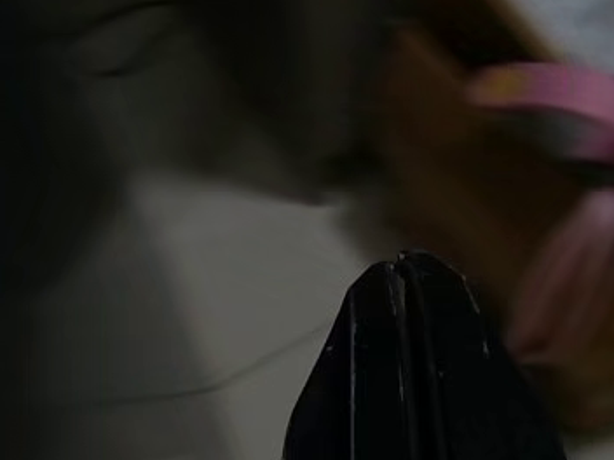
| point column 470, row 359 depth (from camera) (inches) | 3 |
| point column 367, row 368 camera distance (inches) | 3 |
| depth of point column 356, row 302 (inches) | 4 |
| point column 611, row 427 z distance from camera (inches) | 32 |
| point column 335, row 133 z-depth (inches) | 35 |
| point column 241, row 311 distance from lens (inches) | 36 |
